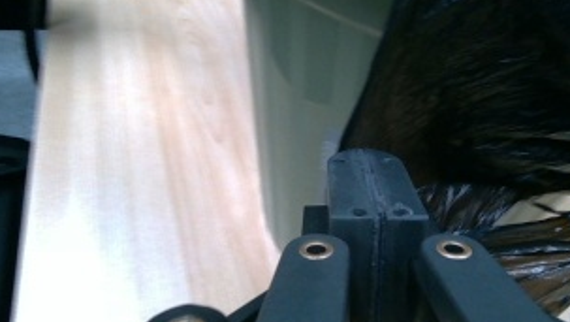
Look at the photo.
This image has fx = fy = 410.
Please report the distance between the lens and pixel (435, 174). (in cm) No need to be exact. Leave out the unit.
13
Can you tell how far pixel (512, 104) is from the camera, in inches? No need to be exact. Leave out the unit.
5
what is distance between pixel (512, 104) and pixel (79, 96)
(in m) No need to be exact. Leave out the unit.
0.33
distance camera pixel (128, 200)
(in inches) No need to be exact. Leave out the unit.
11
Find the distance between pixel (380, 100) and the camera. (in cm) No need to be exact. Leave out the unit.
10
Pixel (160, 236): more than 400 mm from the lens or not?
nope
